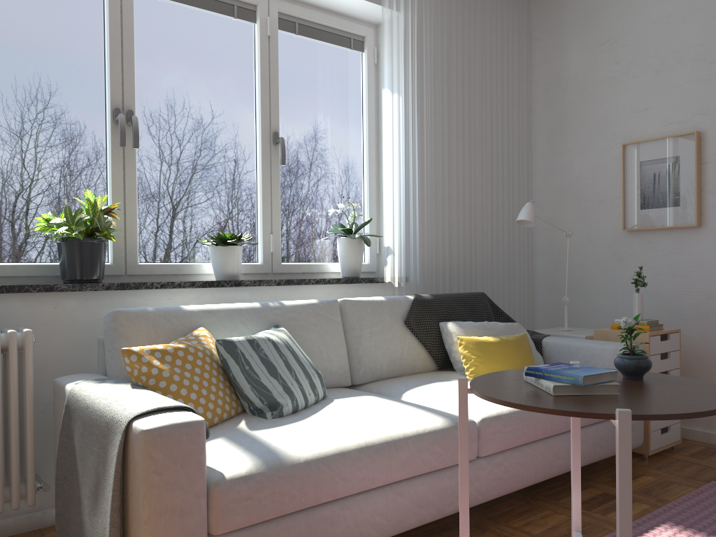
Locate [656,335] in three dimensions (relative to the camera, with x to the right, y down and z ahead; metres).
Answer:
(1.63, 0.31, 3.39)

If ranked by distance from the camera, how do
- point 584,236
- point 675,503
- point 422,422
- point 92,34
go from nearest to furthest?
point 422,422, point 675,503, point 92,34, point 584,236

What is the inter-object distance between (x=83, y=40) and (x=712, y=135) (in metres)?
3.22

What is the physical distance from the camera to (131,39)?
2813 millimetres

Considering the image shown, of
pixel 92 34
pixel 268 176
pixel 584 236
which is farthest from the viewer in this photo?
pixel 584 236

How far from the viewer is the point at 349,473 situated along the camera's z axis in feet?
6.14

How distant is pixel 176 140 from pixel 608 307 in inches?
108

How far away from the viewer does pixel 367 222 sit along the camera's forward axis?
3434mm

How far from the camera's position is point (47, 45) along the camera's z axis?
8.64 feet

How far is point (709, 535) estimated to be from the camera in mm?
2221

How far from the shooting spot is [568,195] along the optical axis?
4087 millimetres

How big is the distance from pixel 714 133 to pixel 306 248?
7.60 ft

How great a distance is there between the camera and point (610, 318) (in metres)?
3.87

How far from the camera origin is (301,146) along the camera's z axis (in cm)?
343

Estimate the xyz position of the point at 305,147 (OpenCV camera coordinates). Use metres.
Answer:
(-0.29, -0.73, 3.45)

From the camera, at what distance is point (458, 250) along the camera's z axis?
3.72 m

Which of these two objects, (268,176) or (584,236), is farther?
(584,236)

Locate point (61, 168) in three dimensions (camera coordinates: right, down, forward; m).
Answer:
(-1.28, -0.48, 2.67)

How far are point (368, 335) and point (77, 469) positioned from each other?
139cm

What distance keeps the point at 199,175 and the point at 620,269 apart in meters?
2.55

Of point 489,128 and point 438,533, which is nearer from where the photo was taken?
point 438,533

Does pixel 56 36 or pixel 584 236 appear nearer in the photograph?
pixel 56 36

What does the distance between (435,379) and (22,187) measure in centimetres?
196
